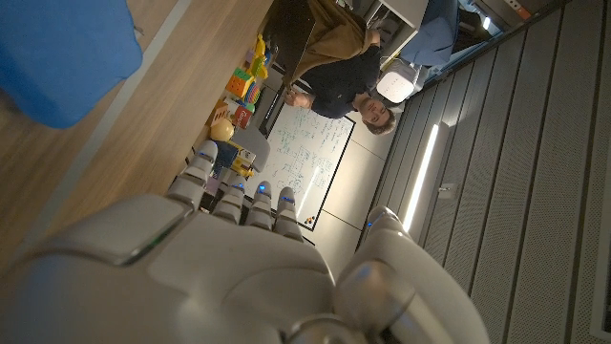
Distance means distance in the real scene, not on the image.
Distance of pixel (x=323, y=149) relative to pixel (x=416, y=143)?
1.04 meters

Which is closer to where the photo was taken from, pixel (x=452, y=238) or pixel (x=416, y=143)?
Pixel (x=452, y=238)

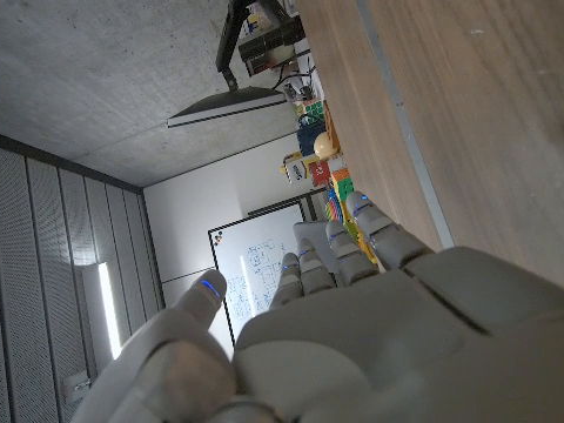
Distance of pixel (x=259, y=51) relative to pixel (x=336, y=143)?
0.30 meters

Which is closer to where the photo was taken from, pixel (x=125, y=73) or pixel (x=264, y=168)?
Pixel (x=125, y=73)

